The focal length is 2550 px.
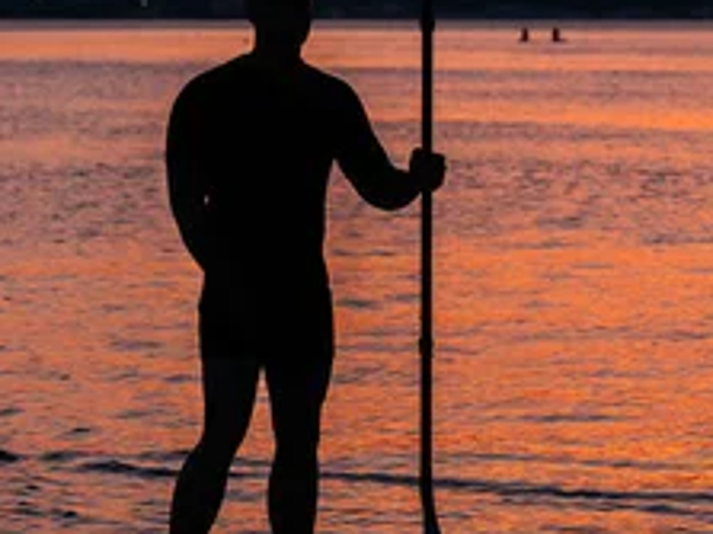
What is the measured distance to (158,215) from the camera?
39778 millimetres

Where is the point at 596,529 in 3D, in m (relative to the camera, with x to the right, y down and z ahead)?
(1.26, 1.38, 13.40)

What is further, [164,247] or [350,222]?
[350,222]

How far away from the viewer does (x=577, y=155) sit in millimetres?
59720

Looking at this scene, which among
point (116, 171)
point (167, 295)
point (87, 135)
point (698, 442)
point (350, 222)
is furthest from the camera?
point (87, 135)

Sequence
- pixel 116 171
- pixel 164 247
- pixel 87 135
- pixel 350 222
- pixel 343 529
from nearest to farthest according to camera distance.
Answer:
pixel 343 529 < pixel 164 247 < pixel 350 222 < pixel 116 171 < pixel 87 135

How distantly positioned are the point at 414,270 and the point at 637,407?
12682 millimetres

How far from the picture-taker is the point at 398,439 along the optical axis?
16.7m

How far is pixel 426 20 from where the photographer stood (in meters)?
10.5

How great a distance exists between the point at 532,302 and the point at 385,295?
1.93 m

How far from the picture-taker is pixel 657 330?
23.1 metres

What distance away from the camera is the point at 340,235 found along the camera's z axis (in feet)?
126

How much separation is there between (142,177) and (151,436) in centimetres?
3480

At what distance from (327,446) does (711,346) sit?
615 centimetres

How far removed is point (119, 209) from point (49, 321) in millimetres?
17172

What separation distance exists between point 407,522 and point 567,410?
4.25 metres

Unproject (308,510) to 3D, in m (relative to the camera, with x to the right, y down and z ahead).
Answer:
(-0.19, 0.96, 10.07)

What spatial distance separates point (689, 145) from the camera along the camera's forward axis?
64883 mm

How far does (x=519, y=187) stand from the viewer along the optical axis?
4699cm

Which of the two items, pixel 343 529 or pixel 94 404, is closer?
pixel 343 529

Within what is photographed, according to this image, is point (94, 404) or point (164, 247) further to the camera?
point (164, 247)

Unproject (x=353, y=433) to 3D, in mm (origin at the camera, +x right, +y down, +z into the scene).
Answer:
(-20, 1112, 17096)

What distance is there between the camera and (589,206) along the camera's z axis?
41.5 meters
